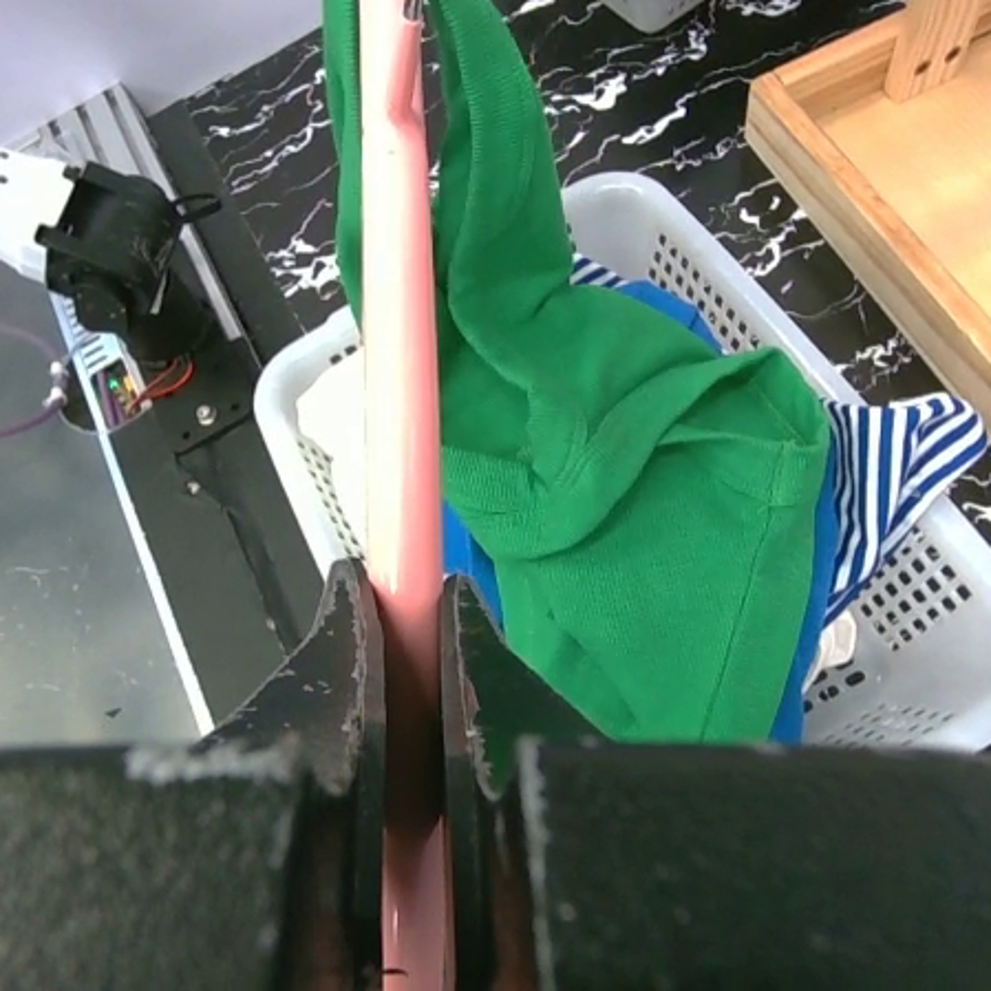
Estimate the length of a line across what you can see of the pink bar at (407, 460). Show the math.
True size ≈ 1.1 cm
Endpoints: (367, 461), (438, 460)
Apparent size = √((438 − 367)² + (461 − 460)²) = 71 px
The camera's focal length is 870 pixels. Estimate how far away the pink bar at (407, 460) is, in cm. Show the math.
Distance = focal length × true size / apparent size = 870 × 1.1 / 71 = 13.5 cm
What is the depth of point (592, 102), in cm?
66.2
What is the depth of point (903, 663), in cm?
43.0
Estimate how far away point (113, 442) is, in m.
0.631
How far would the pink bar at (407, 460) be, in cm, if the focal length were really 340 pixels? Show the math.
Distance = focal length × true size / apparent size = 340 × 1.1 / 71 = 5.3 cm
